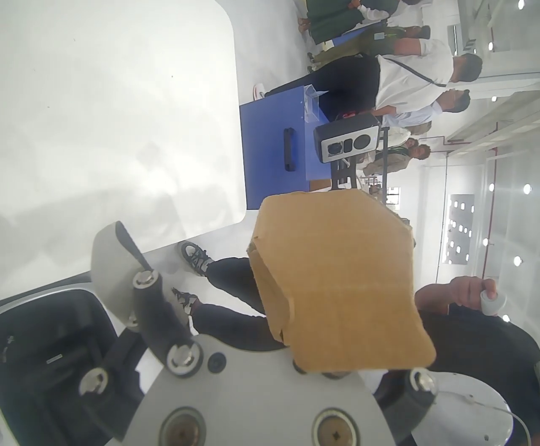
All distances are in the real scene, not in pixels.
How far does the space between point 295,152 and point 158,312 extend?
2.247 ft

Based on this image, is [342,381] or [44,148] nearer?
[342,381]

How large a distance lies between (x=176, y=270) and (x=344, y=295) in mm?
1279

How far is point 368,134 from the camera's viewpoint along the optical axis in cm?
21.3

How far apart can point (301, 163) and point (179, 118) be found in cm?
40.0

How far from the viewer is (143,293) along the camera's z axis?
7.0cm

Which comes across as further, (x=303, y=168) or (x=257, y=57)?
(x=257, y=57)

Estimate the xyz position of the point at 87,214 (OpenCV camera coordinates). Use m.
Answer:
(-0.260, -0.012, 0.289)

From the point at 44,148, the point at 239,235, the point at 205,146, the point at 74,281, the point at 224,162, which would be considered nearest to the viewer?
the point at 44,148

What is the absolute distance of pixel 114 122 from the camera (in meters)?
0.32

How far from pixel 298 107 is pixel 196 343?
73.7cm

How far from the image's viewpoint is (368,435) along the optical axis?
0.04 metres

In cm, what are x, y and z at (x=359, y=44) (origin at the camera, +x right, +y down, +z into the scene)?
(128.2, -234.7, 249.8)

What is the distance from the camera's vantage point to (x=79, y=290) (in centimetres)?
58.3

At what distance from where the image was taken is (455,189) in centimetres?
509.4

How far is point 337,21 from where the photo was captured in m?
2.48

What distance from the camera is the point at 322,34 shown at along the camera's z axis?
2.69m

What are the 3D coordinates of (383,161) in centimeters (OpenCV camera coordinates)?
(96.8, -48.7, 157.8)

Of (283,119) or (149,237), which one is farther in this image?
(283,119)

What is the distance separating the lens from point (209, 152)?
1.637 ft

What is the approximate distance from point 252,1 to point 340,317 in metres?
2.67

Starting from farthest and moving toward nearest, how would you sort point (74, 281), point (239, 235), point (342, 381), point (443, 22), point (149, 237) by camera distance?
point (443, 22)
point (239, 235)
point (74, 281)
point (149, 237)
point (342, 381)

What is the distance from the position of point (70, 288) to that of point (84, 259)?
1.453 feet
